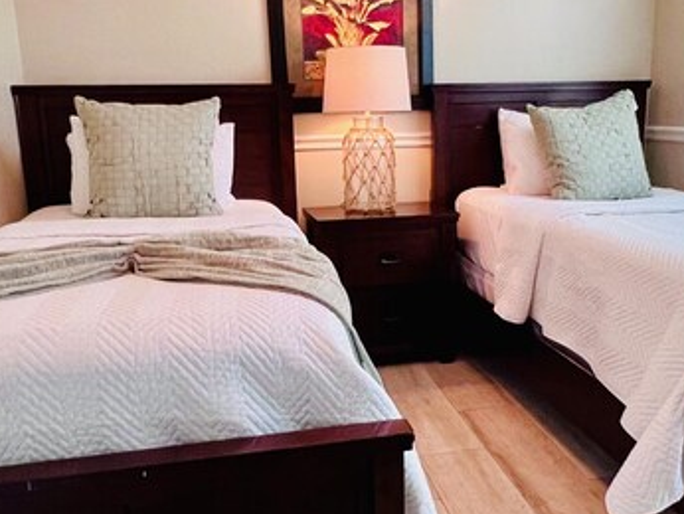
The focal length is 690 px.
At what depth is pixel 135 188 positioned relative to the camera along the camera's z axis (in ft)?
8.30

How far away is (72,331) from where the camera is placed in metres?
1.28

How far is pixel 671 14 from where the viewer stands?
10.8ft

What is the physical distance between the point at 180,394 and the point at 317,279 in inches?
17.6

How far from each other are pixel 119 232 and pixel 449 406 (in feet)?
4.46

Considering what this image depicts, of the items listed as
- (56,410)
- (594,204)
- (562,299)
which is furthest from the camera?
(594,204)

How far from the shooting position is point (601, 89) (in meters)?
3.39

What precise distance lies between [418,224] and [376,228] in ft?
0.60

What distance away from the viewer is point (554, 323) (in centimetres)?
222

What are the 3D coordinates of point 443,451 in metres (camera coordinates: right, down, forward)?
(0.35, 0.66, 2.29)

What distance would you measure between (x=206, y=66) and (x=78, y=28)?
1.79 ft

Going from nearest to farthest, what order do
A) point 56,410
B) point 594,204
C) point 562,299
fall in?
1. point 56,410
2. point 562,299
3. point 594,204

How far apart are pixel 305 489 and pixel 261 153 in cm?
211

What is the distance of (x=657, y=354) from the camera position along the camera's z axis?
163cm

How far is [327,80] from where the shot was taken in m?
2.96

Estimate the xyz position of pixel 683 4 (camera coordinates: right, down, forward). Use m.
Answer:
(1.64, -1.21, 3.21)

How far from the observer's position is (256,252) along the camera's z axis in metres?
1.78

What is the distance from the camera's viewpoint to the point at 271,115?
3.17 metres

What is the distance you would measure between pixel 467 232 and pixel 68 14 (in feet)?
6.42

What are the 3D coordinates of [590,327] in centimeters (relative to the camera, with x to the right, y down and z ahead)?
(75, 21, 200)

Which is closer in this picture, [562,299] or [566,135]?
[562,299]

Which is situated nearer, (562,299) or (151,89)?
(562,299)

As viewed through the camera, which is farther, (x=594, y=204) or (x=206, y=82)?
(x=206, y=82)
